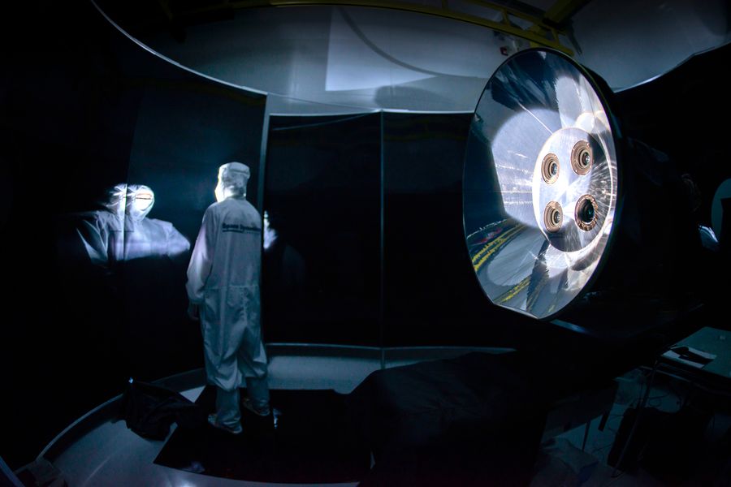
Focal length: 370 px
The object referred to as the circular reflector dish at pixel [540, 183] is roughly 1.16 m long.
